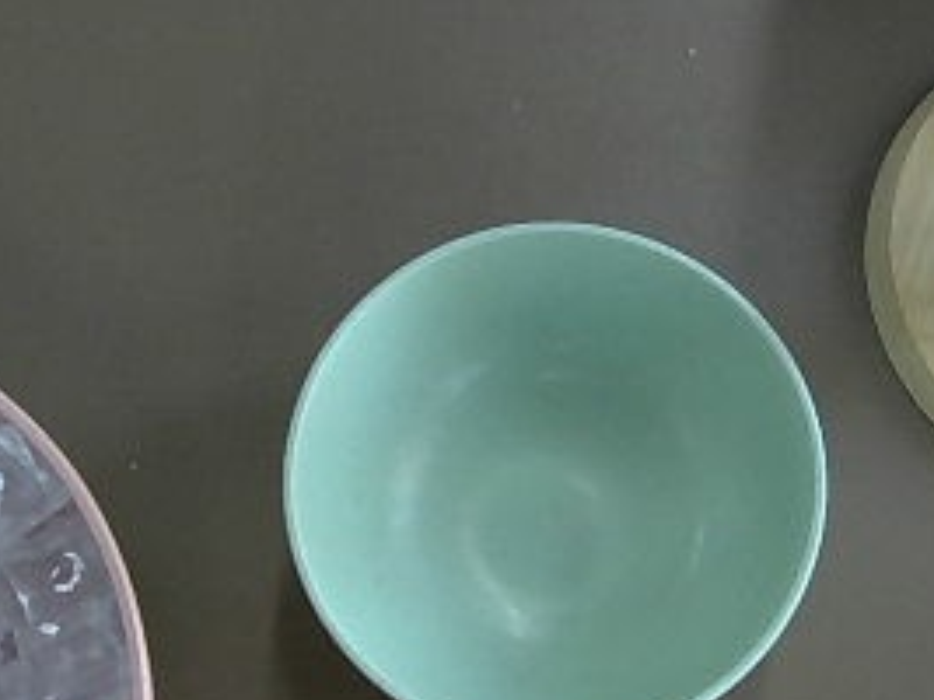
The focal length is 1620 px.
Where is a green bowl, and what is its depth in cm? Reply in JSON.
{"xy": [554, 442], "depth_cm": 44.6}
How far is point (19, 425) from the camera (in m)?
0.361
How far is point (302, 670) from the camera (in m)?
0.446
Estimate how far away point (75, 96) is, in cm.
48.7
